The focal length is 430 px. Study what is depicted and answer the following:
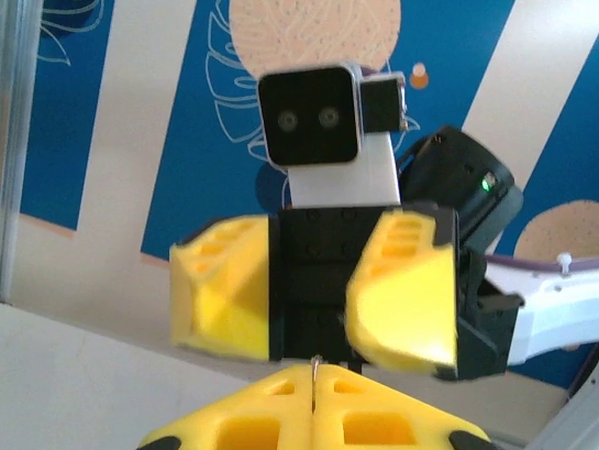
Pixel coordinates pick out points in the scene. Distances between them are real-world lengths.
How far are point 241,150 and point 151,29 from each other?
211 mm

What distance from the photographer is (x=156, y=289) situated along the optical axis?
74.1cm

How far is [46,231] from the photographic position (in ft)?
2.38

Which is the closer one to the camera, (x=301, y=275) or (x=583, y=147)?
(x=301, y=275)

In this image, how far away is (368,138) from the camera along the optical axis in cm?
18.9

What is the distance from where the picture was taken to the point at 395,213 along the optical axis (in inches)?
6.51

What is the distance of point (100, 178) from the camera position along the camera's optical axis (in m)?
0.69

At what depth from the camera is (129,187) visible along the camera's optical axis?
2.269 feet

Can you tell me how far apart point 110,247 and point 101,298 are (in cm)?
10.0

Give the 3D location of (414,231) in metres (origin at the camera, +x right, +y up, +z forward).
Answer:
(0.038, -0.002, 0.143)

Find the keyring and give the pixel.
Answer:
[315, 361]

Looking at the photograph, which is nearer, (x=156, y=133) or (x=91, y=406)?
(x=91, y=406)

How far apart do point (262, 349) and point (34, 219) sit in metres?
0.70

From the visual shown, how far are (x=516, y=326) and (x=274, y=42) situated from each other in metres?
0.50

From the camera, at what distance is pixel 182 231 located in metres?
0.71

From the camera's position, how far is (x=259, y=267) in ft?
0.54

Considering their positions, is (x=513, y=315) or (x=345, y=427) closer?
(x=345, y=427)

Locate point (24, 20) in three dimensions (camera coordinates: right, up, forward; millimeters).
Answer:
(-387, 288, 613)
